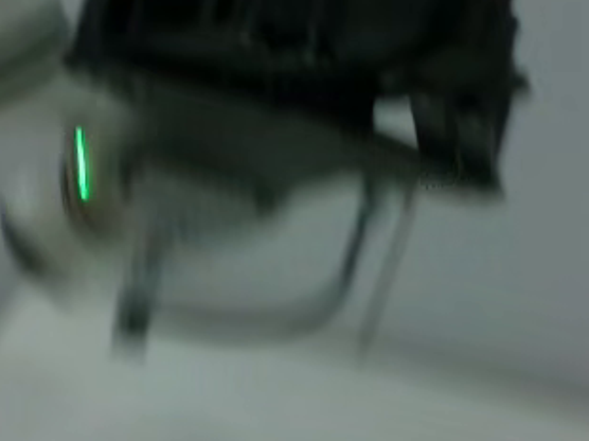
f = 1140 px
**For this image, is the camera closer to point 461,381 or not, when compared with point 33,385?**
No

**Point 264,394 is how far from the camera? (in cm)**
60.2cm

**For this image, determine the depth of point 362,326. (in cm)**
74.1cm

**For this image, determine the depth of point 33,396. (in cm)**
54.1cm

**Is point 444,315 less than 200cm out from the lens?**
Yes

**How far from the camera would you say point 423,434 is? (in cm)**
61.5cm

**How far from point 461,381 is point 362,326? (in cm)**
8.5cm

